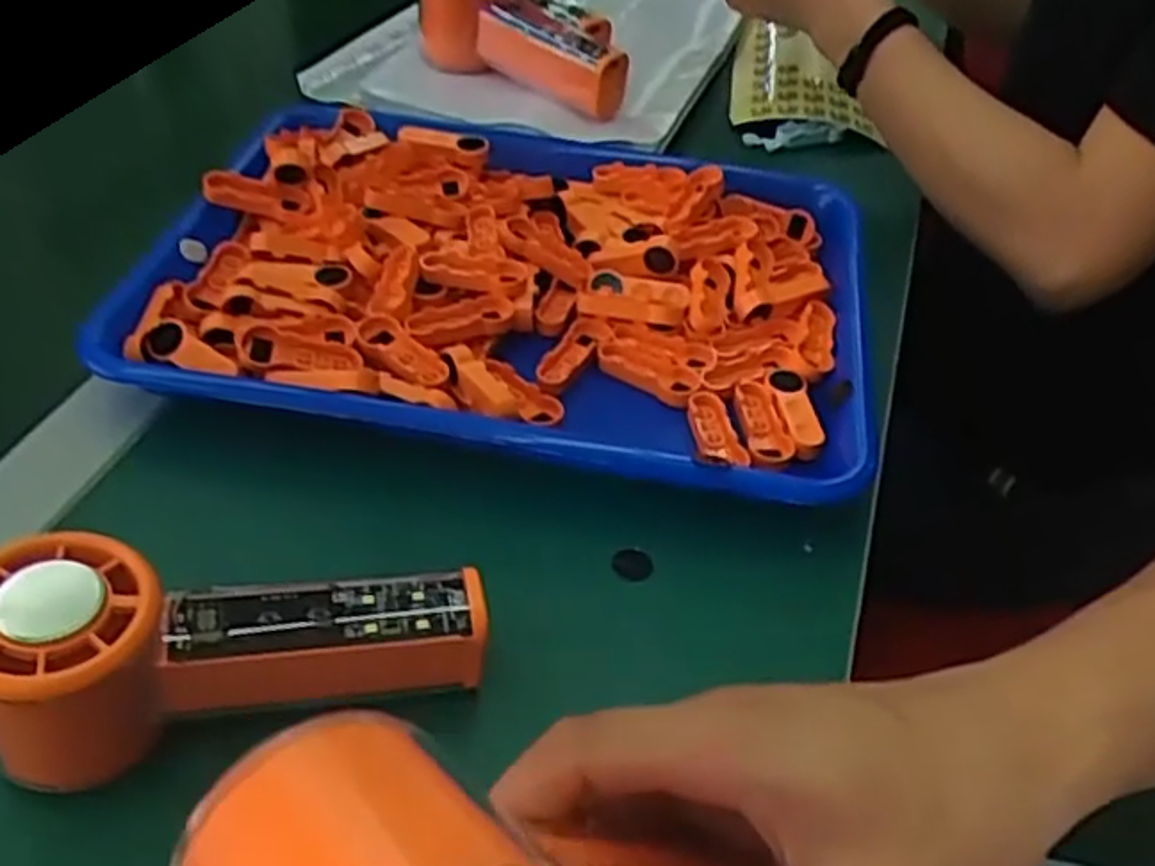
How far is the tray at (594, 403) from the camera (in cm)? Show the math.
Edge pixels: (78, 329), (873, 463)
Real span ≈ 38.6 cm
Span in pixels = √((873 - 78)² + (463 - 329)²) = 806 px
Focal length ≈ 1030 px
Depth = focal length · real span / span in pixels = 1030 · 38.6 / 806 = 49.3 cm
